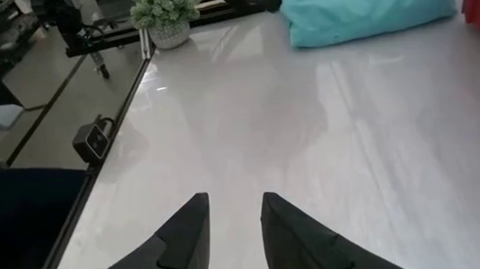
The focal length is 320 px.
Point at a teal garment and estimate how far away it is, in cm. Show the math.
Position in the image: (338, 9)
Opposite edges: (282, 11), (456, 11)
Apparent size = 456 - 282 = 174 px
Actual size ≈ 28.1 cm
Distance from the camera = focal length · actual size / apparent size = 320 · 28.1 / 174 = 51.7 cm
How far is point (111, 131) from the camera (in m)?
0.584
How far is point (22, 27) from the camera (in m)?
3.670
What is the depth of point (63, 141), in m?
2.275
